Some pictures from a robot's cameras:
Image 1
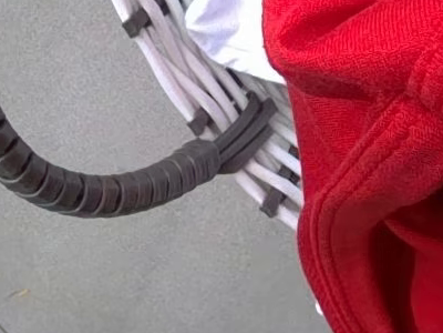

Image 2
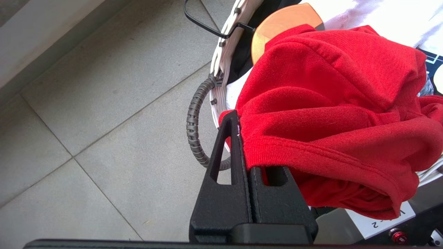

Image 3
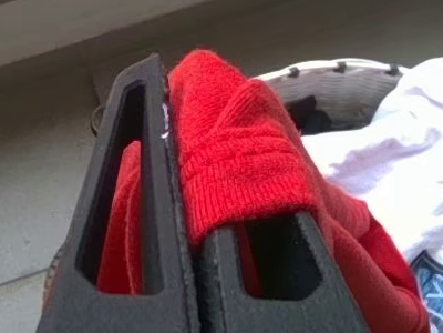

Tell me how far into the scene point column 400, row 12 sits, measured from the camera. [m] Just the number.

0.989

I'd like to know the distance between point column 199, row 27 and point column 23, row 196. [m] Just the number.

0.308

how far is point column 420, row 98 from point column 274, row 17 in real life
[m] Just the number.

0.401

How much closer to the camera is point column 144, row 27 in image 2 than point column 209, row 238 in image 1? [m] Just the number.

0.091

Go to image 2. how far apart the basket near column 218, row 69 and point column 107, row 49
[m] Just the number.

0.458

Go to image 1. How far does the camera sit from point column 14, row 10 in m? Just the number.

0.584

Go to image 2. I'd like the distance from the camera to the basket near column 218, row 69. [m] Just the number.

0.290

